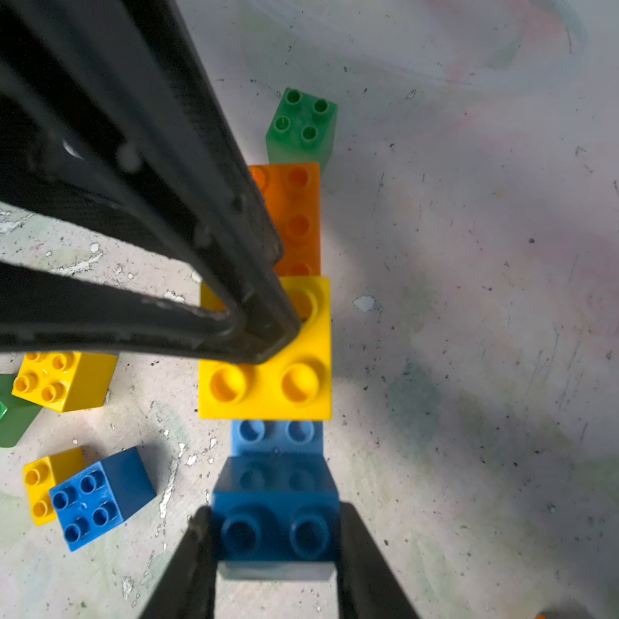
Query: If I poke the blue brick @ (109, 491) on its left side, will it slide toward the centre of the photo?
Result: Yes.
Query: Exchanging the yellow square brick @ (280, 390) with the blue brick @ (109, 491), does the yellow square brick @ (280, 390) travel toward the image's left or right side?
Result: Left.
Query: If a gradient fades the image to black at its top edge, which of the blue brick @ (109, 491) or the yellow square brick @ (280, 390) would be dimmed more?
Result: The yellow square brick.
